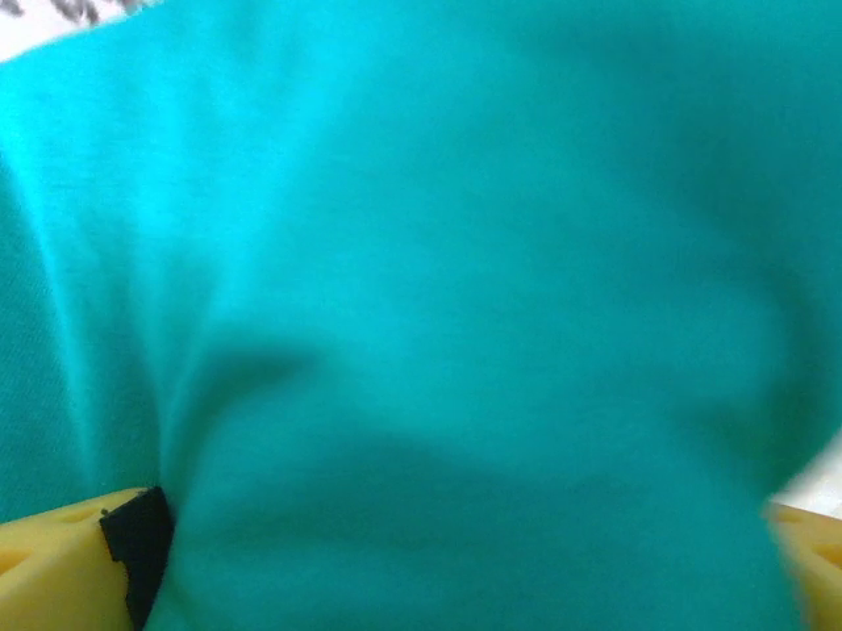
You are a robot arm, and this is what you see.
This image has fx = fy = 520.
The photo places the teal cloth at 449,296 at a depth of twelve centimetres.
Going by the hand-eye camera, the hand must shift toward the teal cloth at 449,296 up.
